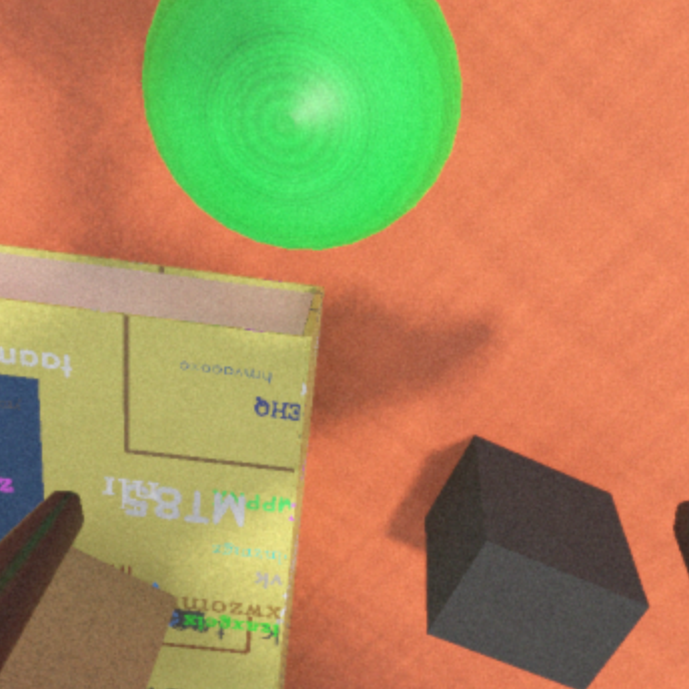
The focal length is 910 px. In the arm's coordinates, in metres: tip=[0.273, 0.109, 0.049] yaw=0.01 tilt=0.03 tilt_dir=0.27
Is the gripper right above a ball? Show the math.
Ball: at (301, 85)
Where the gripper would land: (392, 295)
Offset right in the image ~ -0.014 m
Offset up in the image ~ 0.066 m
Image right, in the arm's axes = (cos(yaw), sin(yaw)) = (cos(0.01), sin(0.01)) = (1.000, 0.010)
Image up, in the arm's axes = (-sin(yaw), cos(yaw)) = (-0.010, 1.000)
Move = offset right * image right + offset up * image up = -0.014 * (1.000, 0.010) + 0.066 * (-0.010, 1.000) = (-0.015, 0.066) m
New position = tip + move = (0.273, 0.109) + (-0.015, 0.066) = (0.258, 0.175) m
Length of the move = sqrt((-0.015)**2 + 0.066**2) = 0.068 m
Lined up (within 0.02 m)? 0.068 >= 0.02, so no
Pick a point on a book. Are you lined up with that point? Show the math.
Book: at (115, 427)
Where the gripper would land: (392, 295)
Offset right in the image ~ -0.069 m
Offset up in the image ~ -0.022 m
Image right, in the arm's axes = (cos(yaw), sin(yaw)) = (cos(0.01), sin(0.01)) = (1.000, 0.010)
Image up, in the arm's axes = (-sin(yaw), cos(yaw)) = (-0.010, 1.000)
Move = offset right * image right + offset up * image up = -0.069 * (1.000, 0.010) + (-0.022) * (-0.010, 1.000) = (-0.069, -0.023) m
New position = tip + move = (0.273, 0.109) + (-0.069, -0.023) = (0.204, 0.086) m
Length of the move = sqrt((-0.069)**2 + (-0.023)**2) = 0.073 m
Lined up (within 0.02 m)? 0.073 >= 0.02, so no
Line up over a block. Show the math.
Block: at (529, 567)
Where the gripper would land: (392, 295)
Offset right in the image ~ 0.034 m
Offset up in the image ~ -0.052 m
Image right, in the arm's axes = (cos(yaw), sin(yaw)) = (cos(0.01), sin(0.01)) = (1.000, 0.010)
Image up, in the arm's axes = (-sin(yaw), cos(yaw)) = (-0.010, 1.000)
Move = offset right * image right + offset up * image up = 0.034 * (1.000, 0.010) + (-0.052) * (-0.010, 1.000) = (0.035, -0.052) m
New position = tip + move = (0.273, 0.109) + (0.035, -0.052) = (0.308, 0.057) m
Length of the move = sqrt(0.035**2 + (-0.052)**2) = 0.063 m
Lined up before moving (within 0.02 m)? 0.063 >= 0.02, so no
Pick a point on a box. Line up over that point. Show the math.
Box: at (73, 673)
Where the gripper would land: (392, 295)
Offset right in the image ~ -0.074 m
Offset up in the image ~ -0.066 m
Image right, in the arm's axes = (cos(yaw), sin(yaw)) = (cos(0.01), sin(0.01)) = (1.000, 0.010)
Image up, in the arm's axes = (-sin(yaw), cos(yaw)) = (-0.010, 1.000)
Move = offset right * image right + offset up * image up = -0.074 * (1.000, 0.010) + (-0.066) * (-0.010, 1.000) = (-0.073, -0.067) m
New position = tip + move = (0.273, 0.109) + (-0.073, -0.067) = (0.200, 0.042) m
Length of the move = sqrt((-0.073)**2 + (-0.067)**2) = 0.099 m
Lined up before moving (within 0.02 m)? 0.099 >= 0.02, so no
